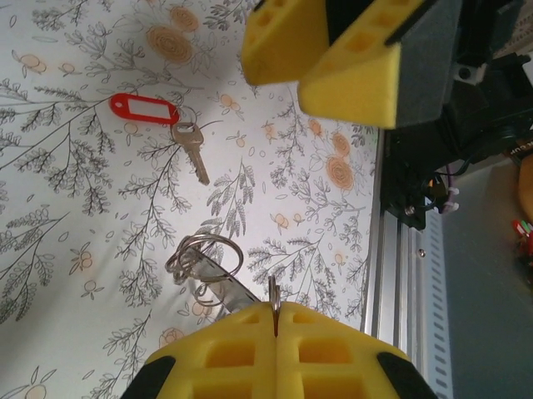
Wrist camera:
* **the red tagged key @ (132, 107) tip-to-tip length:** 4.8 cm
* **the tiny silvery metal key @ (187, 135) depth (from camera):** 24.9 cm
